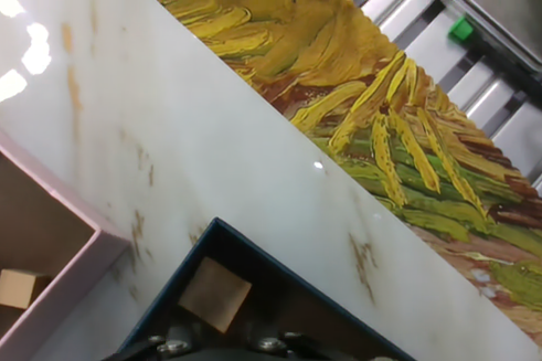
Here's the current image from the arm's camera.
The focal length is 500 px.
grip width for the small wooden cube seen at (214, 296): 3.2 cm.
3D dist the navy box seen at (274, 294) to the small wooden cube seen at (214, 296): 3.7 cm.
